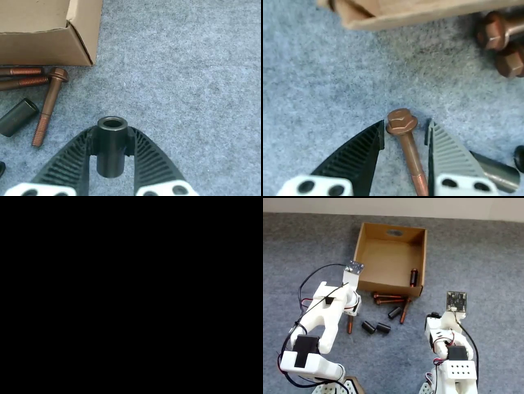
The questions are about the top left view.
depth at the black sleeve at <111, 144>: 11.0cm
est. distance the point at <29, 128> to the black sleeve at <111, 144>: 10.0cm
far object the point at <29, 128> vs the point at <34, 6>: The point at <34, 6>
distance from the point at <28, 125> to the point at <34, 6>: 13.9cm
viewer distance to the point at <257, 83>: 17.2cm
